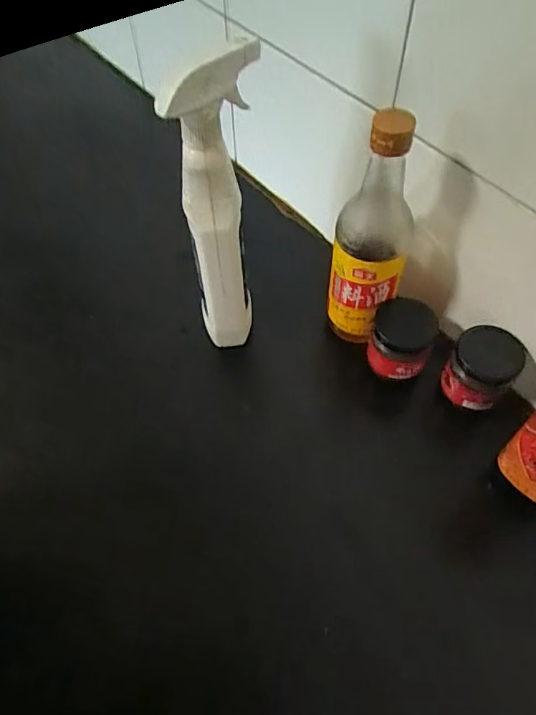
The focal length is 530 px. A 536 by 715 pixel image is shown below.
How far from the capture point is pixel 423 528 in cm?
52.0

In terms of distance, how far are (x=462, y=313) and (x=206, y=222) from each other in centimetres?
26.2

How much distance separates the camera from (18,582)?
1.617 feet

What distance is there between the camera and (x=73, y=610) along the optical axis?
1.623 feet

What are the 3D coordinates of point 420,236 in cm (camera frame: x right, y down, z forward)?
(14.4, -11.4, 49.4)

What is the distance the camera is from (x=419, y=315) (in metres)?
0.50

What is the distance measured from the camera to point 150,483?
1.847ft

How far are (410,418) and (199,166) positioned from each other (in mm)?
332

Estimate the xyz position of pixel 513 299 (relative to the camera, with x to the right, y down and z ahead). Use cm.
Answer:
(21.5, -5.0, 46.0)

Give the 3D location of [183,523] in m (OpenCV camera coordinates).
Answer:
(-0.088, 0.173, 0.550)

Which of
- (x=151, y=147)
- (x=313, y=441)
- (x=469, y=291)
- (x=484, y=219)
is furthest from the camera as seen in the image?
(x=151, y=147)

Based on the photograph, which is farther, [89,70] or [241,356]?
[89,70]

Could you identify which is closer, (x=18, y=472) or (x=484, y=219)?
(x=484, y=219)

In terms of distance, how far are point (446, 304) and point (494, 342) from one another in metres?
0.07

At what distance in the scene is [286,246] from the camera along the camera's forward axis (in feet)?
2.11

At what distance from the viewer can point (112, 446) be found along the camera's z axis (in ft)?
1.88

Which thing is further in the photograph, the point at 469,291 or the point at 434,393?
the point at 434,393

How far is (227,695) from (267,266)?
17.81 inches

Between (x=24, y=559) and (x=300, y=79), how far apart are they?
546mm

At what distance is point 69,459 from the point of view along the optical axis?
56.3 centimetres

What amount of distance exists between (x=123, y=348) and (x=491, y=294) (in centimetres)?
39.7

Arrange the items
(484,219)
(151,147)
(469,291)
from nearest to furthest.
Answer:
(484,219), (469,291), (151,147)

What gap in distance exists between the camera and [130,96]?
0.83 meters
